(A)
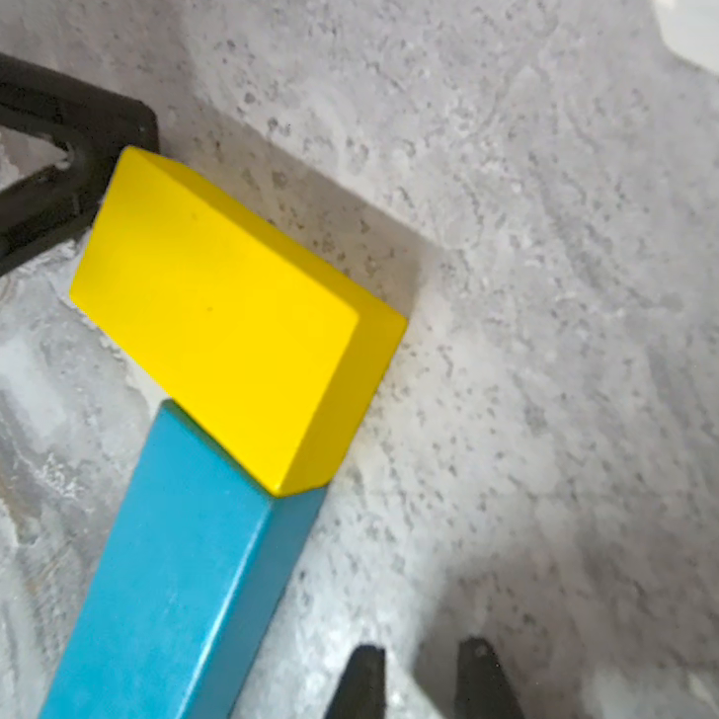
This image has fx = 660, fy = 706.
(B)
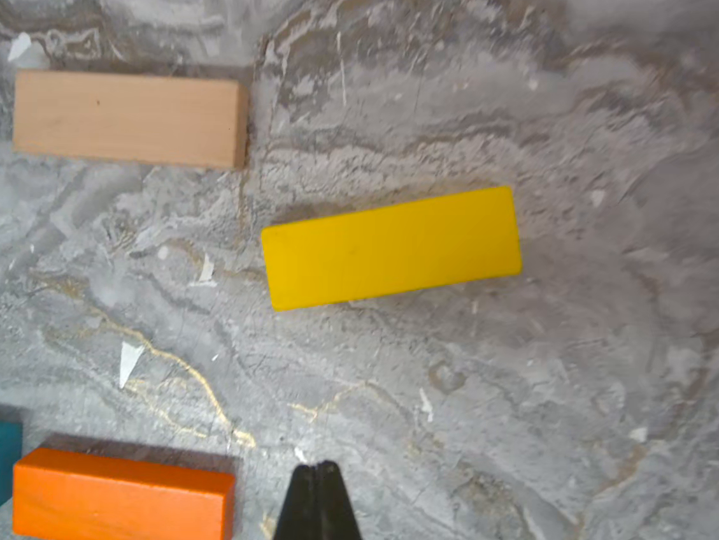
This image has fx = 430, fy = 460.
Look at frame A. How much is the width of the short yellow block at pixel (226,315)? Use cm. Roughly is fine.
3 cm
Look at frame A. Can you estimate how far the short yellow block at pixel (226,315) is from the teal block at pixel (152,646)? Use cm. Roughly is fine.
5 cm
